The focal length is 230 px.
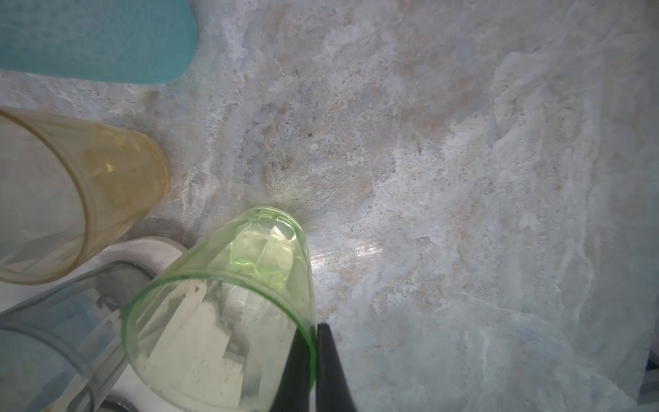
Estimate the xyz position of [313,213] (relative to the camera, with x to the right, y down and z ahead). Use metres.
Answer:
(-0.001, 0.005, 0.181)

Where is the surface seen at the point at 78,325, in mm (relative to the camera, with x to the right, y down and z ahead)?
(-129, 61, 126)

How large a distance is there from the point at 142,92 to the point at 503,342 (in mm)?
353

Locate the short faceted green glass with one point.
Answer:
(221, 314)

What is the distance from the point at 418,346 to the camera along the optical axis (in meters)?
0.215

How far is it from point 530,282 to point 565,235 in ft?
0.145

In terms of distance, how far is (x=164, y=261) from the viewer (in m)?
0.187

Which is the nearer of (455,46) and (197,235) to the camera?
(455,46)

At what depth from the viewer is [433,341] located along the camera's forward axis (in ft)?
0.698

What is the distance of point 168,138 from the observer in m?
0.166

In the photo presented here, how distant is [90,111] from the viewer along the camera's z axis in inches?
6.35

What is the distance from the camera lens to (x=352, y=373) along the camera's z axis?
8.79 inches

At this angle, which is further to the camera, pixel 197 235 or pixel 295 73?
pixel 197 235

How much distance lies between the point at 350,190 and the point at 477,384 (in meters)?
0.224

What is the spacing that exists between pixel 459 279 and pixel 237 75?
22.7 cm

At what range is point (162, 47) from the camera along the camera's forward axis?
0.119m

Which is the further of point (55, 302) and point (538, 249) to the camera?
point (538, 249)

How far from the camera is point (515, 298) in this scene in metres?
0.200
